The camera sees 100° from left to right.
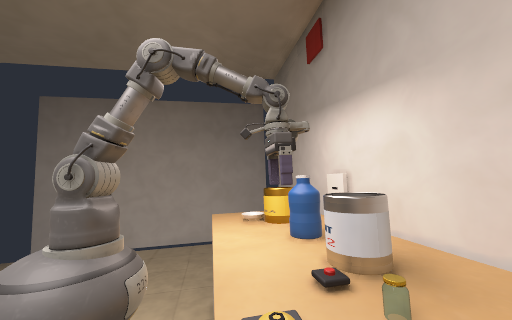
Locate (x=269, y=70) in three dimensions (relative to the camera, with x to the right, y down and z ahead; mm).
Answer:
(207, -1370, 3329)

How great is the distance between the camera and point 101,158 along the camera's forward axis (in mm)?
553

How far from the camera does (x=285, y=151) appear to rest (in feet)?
1.74

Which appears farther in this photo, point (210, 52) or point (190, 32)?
point (210, 52)

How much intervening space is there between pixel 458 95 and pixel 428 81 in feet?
0.55

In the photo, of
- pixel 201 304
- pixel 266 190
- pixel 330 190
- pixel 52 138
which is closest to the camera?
pixel 266 190

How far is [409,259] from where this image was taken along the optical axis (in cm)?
88.3

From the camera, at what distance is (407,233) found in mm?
1196

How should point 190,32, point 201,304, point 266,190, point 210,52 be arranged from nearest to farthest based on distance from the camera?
point 266,190, point 201,304, point 190,32, point 210,52

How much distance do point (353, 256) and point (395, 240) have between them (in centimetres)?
54.2

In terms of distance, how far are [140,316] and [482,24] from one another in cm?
295.8

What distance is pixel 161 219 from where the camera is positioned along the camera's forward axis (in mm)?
4187

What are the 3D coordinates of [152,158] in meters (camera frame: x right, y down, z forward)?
(-2.027, -0.029, 4.258)

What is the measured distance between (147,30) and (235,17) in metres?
0.98

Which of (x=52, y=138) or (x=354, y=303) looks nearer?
(x=354, y=303)

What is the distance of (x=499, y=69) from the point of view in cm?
80.6

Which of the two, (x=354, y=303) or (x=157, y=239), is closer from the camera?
(x=354, y=303)

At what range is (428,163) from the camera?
3.524ft

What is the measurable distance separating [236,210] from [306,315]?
4030mm

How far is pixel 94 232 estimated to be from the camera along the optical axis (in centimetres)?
51.8

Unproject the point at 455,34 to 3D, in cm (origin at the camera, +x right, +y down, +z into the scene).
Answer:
(87.0, -54.7, 94.8)

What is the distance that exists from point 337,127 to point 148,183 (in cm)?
371.0

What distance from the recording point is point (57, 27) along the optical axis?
2.27m
